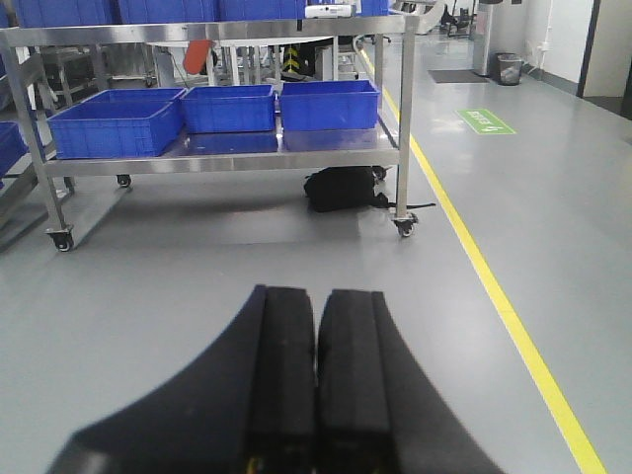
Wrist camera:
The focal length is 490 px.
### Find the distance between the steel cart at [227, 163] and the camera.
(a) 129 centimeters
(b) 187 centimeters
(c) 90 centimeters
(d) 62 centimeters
(b)

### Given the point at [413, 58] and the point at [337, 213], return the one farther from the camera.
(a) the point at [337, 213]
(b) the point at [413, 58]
(a)

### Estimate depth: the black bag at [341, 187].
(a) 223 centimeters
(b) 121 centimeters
(a)

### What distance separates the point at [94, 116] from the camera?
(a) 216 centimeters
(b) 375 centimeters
(a)

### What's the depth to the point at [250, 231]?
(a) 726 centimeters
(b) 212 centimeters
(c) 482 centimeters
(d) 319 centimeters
(b)

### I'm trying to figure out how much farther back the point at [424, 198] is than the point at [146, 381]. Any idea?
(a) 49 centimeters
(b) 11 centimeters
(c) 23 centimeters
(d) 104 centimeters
(d)

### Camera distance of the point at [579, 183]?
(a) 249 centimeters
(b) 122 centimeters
(a)

